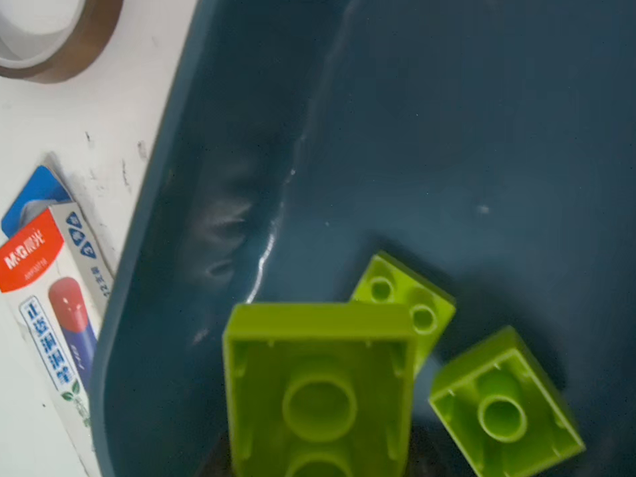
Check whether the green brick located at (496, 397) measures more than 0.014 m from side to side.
yes
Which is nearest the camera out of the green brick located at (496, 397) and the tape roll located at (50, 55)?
The green brick is closer to the camera.
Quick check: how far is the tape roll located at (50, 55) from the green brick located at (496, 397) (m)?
0.211 m or so.
